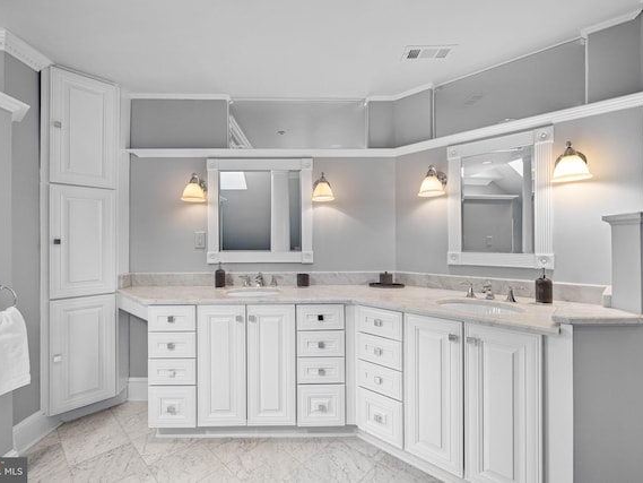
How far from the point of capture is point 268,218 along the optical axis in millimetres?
2919

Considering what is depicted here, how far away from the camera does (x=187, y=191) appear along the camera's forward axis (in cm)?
275

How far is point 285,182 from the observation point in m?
2.92

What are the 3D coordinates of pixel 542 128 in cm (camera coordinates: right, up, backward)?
(138, 71, -223)

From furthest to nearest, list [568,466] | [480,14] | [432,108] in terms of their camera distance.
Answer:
[432,108] → [480,14] → [568,466]

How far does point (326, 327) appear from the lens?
2.32 metres

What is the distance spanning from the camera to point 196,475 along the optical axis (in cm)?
193

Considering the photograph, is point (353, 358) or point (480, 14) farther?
point (353, 358)

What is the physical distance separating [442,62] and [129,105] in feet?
8.06

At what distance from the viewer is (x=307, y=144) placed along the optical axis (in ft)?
9.73

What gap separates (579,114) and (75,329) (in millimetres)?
3561

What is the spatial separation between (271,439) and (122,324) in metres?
1.49

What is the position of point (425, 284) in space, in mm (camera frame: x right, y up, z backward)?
(825, -342, -2817)

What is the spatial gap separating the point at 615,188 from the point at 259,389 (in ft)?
7.96

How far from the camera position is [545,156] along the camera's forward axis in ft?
7.31

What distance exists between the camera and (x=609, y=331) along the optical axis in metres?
1.54

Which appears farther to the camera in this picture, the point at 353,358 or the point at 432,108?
the point at 432,108

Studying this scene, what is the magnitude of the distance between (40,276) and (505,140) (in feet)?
10.6

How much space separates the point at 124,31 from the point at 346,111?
169 centimetres

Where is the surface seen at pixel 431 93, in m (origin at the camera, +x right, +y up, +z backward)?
(0.86, 1.16, -2.77)

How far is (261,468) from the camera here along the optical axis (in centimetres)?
201

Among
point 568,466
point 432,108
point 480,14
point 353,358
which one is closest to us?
point 568,466

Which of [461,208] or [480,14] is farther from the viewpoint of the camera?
[461,208]
